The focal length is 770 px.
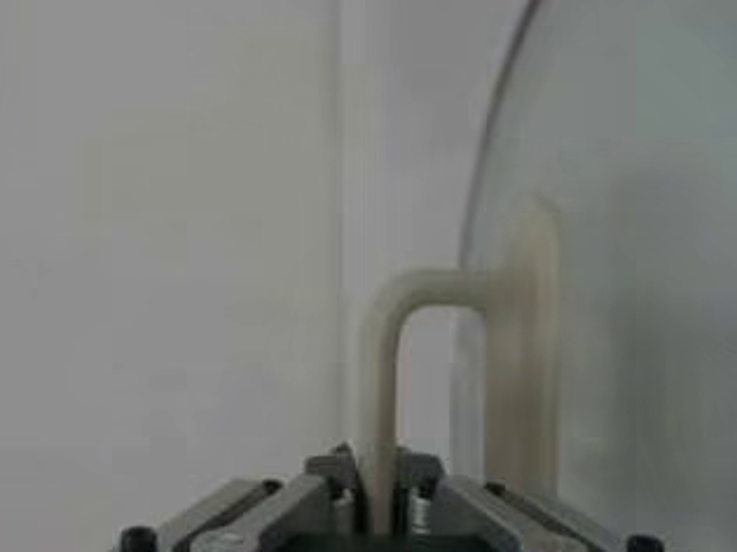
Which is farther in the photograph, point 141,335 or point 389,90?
point 141,335

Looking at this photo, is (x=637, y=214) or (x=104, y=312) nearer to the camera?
(x=637, y=214)

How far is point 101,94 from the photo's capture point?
20.06 inches

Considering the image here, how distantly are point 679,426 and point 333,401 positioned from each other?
0.363m

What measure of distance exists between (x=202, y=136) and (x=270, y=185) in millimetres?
57

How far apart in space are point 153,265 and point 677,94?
393mm

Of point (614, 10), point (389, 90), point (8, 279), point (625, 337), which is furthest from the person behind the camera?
point (8, 279)

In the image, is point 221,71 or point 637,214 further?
point 221,71

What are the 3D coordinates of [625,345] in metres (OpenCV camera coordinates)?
(0.082, 0.022, 0.250)

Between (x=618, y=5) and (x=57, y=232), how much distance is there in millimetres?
401

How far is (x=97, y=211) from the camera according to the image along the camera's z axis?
0.512m

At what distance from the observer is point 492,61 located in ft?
1.010

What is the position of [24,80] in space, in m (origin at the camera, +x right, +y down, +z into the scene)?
(-0.228, -0.129, 0.498)

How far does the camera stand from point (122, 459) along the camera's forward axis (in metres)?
0.522

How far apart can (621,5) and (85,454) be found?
442 millimetres

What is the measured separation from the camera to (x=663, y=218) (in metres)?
0.213

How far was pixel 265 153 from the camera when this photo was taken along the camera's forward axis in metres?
0.536

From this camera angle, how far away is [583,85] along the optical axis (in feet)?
0.810

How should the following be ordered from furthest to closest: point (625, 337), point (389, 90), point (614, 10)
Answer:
1. point (389, 90)
2. point (625, 337)
3. point (614, 10)

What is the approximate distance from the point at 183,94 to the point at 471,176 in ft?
0.876

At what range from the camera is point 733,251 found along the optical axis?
0.189 metres

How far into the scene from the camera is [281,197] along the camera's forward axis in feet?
1.771

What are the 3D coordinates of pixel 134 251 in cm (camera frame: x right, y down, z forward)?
(-16.0, -1.7, 51.8)
